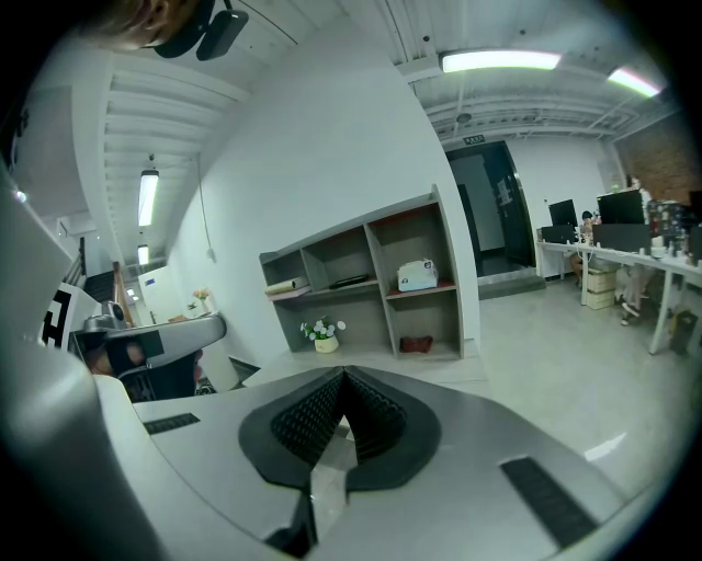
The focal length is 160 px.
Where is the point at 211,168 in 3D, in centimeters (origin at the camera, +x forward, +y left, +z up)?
(109.7, 130.2, 108.7)

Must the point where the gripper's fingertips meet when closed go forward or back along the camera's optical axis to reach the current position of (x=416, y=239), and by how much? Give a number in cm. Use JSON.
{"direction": "forward", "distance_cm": 48.6}

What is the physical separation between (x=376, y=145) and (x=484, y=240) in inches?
138.93

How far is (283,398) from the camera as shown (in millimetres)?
65

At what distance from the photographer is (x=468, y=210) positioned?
110.95 inches

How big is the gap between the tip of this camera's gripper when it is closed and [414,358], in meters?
0.595

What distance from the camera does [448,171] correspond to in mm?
480

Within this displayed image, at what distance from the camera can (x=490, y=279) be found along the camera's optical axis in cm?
234.9

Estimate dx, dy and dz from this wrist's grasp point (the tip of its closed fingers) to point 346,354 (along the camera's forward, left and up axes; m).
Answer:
(0.650, 0.008, -0.290)

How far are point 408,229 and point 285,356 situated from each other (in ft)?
2.946

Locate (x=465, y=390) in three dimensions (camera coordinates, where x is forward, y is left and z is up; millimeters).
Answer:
(362, -330, -306)

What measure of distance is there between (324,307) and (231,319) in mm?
1172

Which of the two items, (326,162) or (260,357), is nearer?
(326,162)

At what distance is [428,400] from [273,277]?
36.25 inches

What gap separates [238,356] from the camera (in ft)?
5.195

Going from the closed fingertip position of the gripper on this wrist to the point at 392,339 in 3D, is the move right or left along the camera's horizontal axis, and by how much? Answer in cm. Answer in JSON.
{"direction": "right", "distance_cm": 17.1}

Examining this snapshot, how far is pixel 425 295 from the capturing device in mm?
626

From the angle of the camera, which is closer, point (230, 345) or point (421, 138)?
point (421, 138)

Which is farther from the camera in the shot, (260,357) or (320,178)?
(260,357)

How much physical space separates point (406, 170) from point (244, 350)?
6.343 feet

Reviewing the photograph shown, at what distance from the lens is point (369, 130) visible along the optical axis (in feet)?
1.798

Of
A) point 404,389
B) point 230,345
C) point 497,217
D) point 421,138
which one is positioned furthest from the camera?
point 497,217

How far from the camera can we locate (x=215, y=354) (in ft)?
3.873

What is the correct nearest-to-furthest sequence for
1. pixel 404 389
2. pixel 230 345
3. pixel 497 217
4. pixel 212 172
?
pixel 404 389 → pixel 212 172 → pixel 230 345 → pixel 497 217

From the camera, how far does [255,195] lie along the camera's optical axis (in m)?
0.900

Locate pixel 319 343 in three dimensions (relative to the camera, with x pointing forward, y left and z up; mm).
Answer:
(808, 150, -309)

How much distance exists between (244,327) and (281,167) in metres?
1.311
